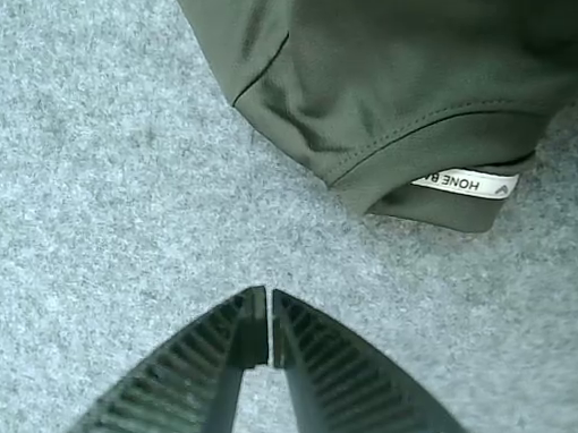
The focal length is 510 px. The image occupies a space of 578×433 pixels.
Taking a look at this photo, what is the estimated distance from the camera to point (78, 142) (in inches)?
10.18

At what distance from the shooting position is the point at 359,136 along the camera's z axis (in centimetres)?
20.3

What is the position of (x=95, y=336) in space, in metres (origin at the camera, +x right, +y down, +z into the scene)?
(-0.103, 0.064, 0.275)

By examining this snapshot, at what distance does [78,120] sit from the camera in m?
0.26

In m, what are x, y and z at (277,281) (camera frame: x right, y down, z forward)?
(-0.006, 0.031, 0.246)

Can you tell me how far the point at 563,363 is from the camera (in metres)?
0.22

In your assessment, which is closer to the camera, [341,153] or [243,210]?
[341,153]

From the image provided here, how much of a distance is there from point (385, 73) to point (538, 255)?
0.334ft

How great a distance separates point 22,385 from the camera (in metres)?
0.29

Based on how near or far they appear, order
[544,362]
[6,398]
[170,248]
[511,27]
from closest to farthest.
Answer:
[511,27], [544,362], [170,248], [6,398]

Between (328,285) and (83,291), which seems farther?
(83,291)

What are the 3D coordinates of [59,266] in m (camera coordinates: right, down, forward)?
(-0.121, 0.027, 0.273)

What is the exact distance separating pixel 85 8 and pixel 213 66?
0.08 meters

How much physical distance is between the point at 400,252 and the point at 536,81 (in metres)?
0.09

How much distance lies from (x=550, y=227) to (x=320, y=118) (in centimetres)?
10.7

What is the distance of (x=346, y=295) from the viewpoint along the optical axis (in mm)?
239

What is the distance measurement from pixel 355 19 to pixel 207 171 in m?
0.10

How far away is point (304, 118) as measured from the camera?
215 mm

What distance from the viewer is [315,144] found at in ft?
0.68

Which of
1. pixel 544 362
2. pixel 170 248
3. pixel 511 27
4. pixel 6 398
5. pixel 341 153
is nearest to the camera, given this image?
pixel 511 27

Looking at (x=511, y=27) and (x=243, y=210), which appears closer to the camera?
(x=511, y=27)

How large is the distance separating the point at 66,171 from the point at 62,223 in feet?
0.09

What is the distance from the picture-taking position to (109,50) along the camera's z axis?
0.25m
